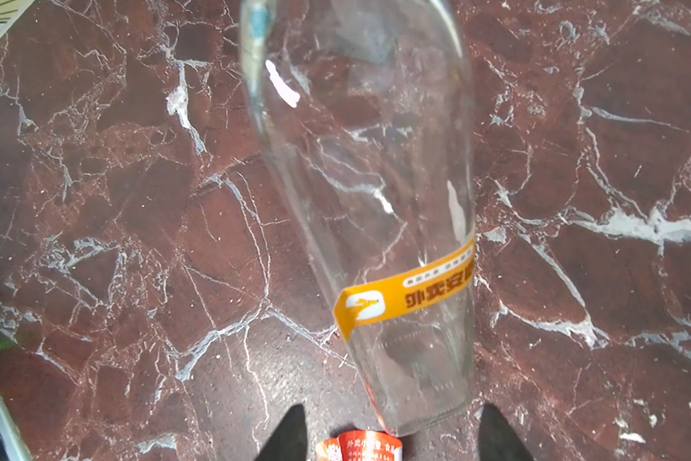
Input: Report the distance the label at <359, 451> lies ahead of the fingertips along the gripper's heading.
Options: 18.6 cm | 4.2 cm | 39.4 cm | 8.8 cm
Output: 8.8 cm
Input: Is the gripper to the left of the label at <359, 451> in the image?
Options: Yes | No
Output: No
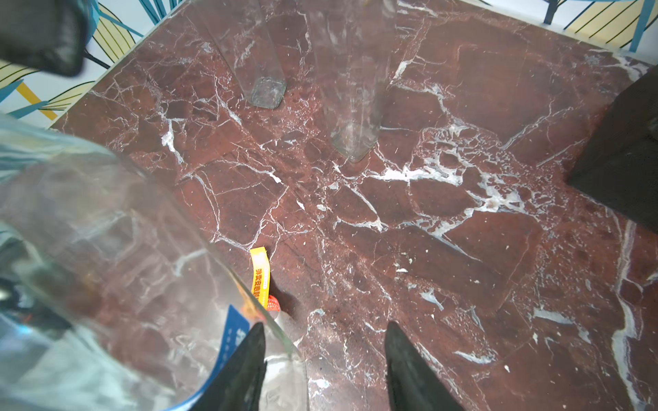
Input: Report the distance the label at <259, 254> lies ahead of the fingertips along the gripper's heading.
Options: 63.7 cm | 32.8 cm | 16.9 cm
Output: 16.9 cm
Input: Is the gripper to the left of the label at <259, 254> in the image?
Options: Yes | No
Output: No
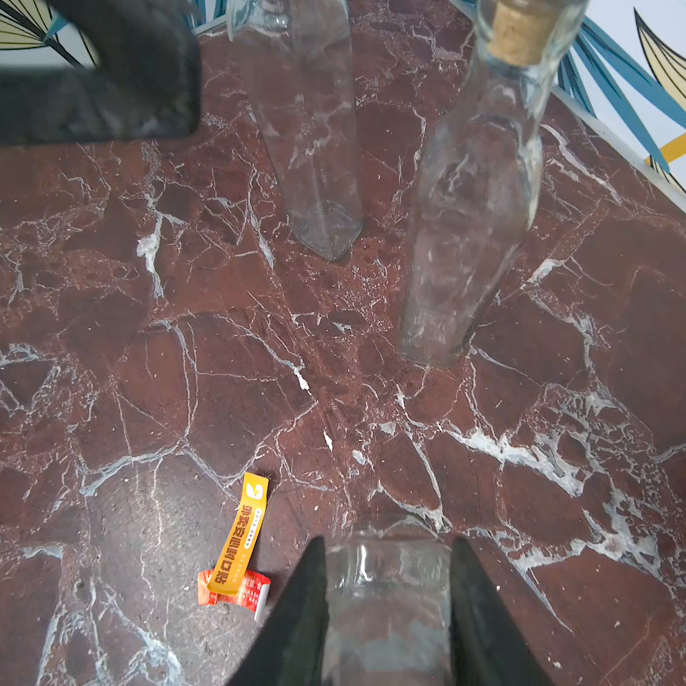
Input: Report the distance the bottle at <477, 179> lies ahead of the fingertips along the gripper's heading.
Options: 3.4 cm | 9.7 cm | 6.8 cm | 4.8 cm
Output: 9.7 cm
Input: Is the gripper to the left of the bottle at <477, 179> in the image?
Options: Yes | No
Output: Yes
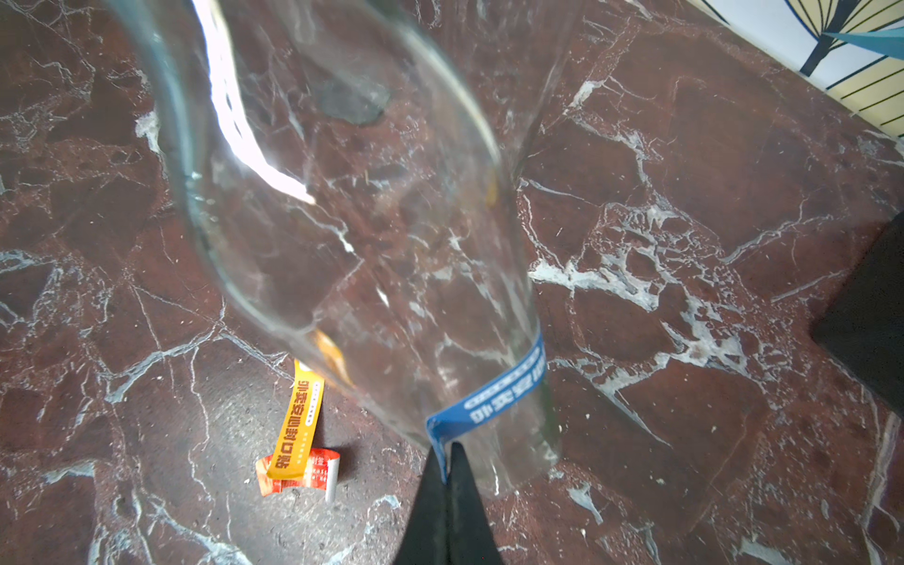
Input: Report the distance the label at <296, 434> lies ahead of the fingertips along the gripper's heading.
Options: 4.8 cm | 7.6 cm
Output: 7.6 cm
Input: Is the gripper to the left of the label at <296, 434> in the image?
Options: No | Yes
Output: No
